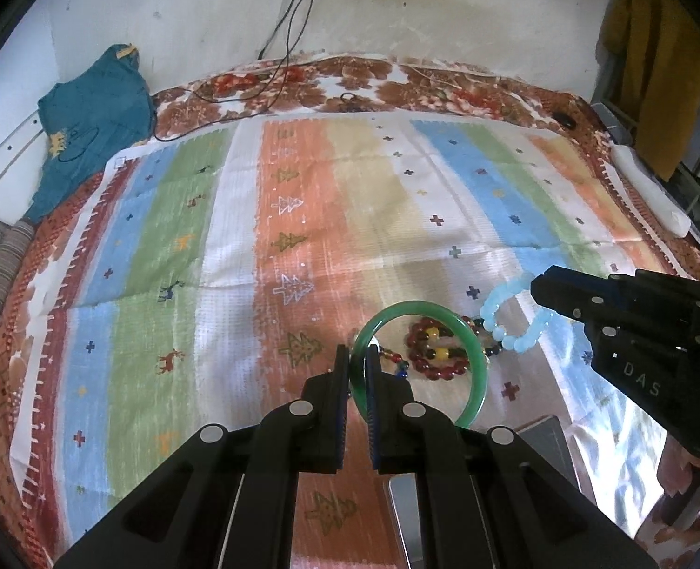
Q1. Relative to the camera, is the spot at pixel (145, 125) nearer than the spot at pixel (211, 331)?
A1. no

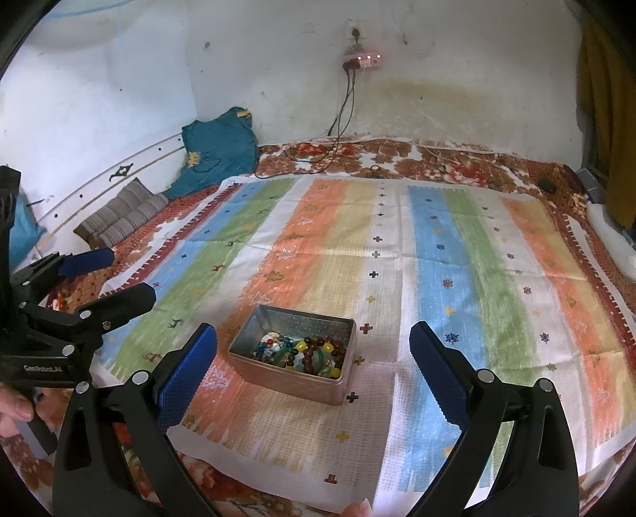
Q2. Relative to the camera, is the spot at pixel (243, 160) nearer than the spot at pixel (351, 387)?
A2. no

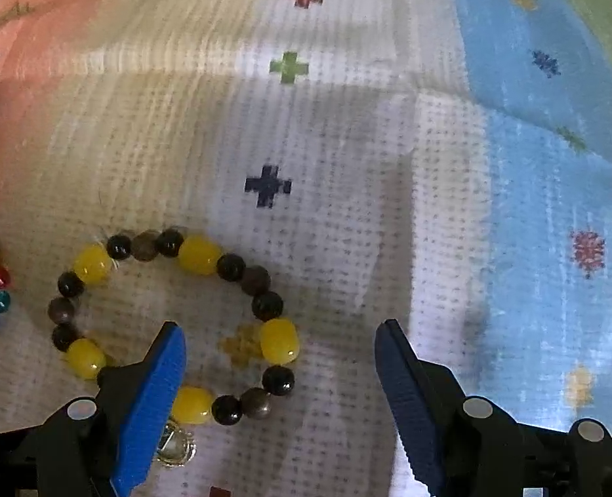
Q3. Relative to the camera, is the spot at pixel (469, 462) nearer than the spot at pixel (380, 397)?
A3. yes

